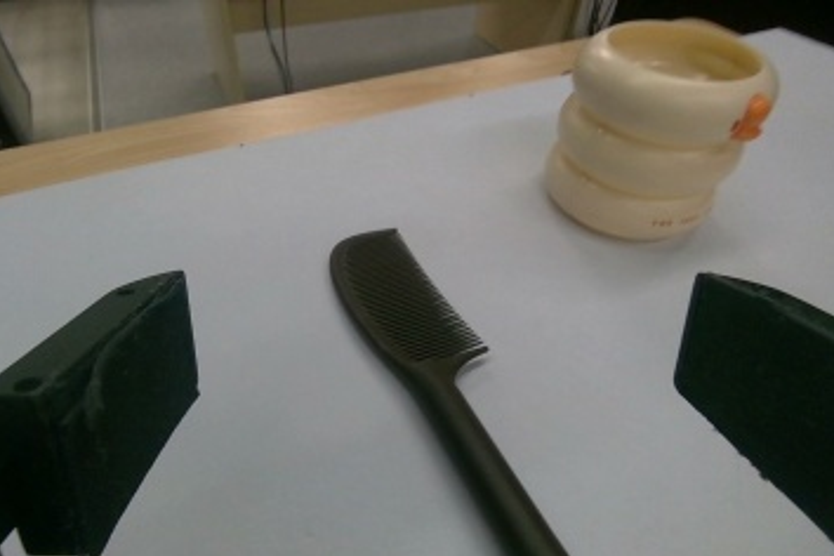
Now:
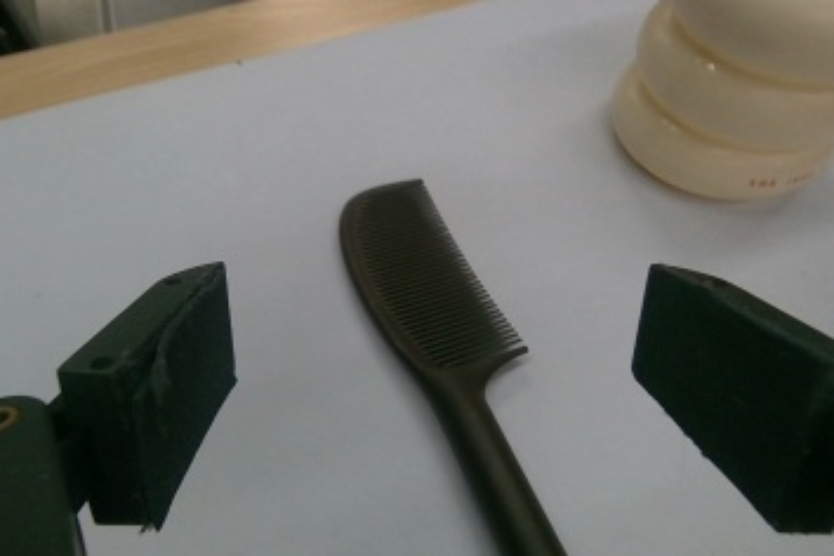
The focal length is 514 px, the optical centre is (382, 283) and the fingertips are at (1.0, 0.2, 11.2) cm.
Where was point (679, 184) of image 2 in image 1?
[601, 228]
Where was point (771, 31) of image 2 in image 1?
[644, 108]
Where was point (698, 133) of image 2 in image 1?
[609, 187]
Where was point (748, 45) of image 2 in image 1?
[631, 119]
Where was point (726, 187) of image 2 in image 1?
[636, 227]
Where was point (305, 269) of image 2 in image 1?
[300, 296]
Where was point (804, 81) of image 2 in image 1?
[674, 143]
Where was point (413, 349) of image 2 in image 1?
[395, 350]
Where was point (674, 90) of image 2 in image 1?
[587, 156]
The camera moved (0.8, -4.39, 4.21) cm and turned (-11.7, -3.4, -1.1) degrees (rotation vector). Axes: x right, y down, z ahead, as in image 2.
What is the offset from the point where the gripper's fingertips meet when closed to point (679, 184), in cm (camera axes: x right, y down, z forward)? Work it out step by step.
Same point in image 1: (601, 228)
Lens distortion: small
Corrected for the turn = (601, 228) rotated by (11.7, 3.4, 1.1) degrees = (651, 120)
Shift in y = 120 − 184 = -64 px
Pixels from centre = 120 − 283 = -163 px
Depth = (focal length × move down − pixels from centre × move ahead) / shift = (514 × (-4.39) − (-163) × 4.21) / (-64) = (-2256.46 − (-686.23)) / (-64) = -1570.23 / (-64) = 24.5 cm
Right of the camera = (x − centre x) × depth / focal length = (679 − 382) × 24.5 / 514 = 14.2 cm
Down from the camera = (y − centre y) × depth / focal length = (184 − 283) × 24.5 / 514 = -4.7 cm
From the fingertips = (right, down, depth) − fingertips = (14.2, -4.7, 24.5) − (1.0, 0.2, 11.2) = (13.2, -4.9, 13.3) cm
Between the fingers? no
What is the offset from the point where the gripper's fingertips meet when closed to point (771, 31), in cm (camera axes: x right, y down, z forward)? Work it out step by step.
Same point in image 1: (644, 108)
Lens distortion: small
Corrected for the turn = (644, 108) rotated by (11.7, 3.4, 1.1) degrees = (718, -23)
Shift in y = -23 − 31 = -54 px
Pixels from centre = -23 − 283 = -306 px
Depth = (focal length × move down − pixels from centre × move ahead) / shift = (514 × (-4.39) − (-306) × 4.21) / (-54) = (-2256.46 − (-1288.26)) / (-54) = -968.2 / (-54) = 17.9 cm
Right of the camera ≈ 13.7 cm
Down from the camera ≈ -8.9 cm
From the fingertips = (right, down, depth) − fingertips = (13.7, -8.9, 17.9) − (1.0, 0.2, 11.2) = (12.7, -9.1, 6.7) cm
Between the fingers? no
